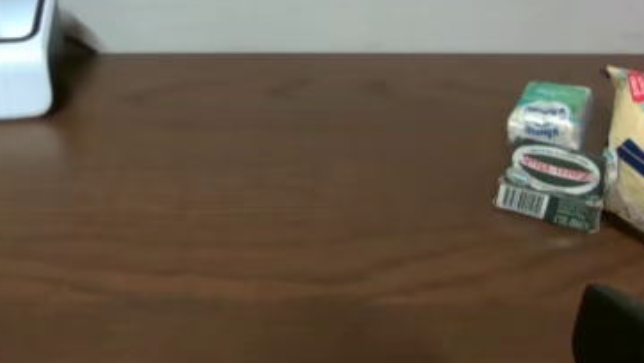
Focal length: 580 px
Estimate depth: pixel 168,269.
[1] 533 mm [2] 217 mm [3] 340 mm
3
Estimate depth: pixel 244,217.
[1] 383 mm [2] 578 mm
1
Estimate depth: pixel 246,290.
[1] 1062 mm [2] 330 mm [3] 487 mm [4] 719 mm
2
Estimate depth: pixel 244,137.
[1] 237 mm [2] 908 mm [3] 464 mm
3
Estimate depth: pixel 54,118.
[1] 473 mm [2] 822 mm
1
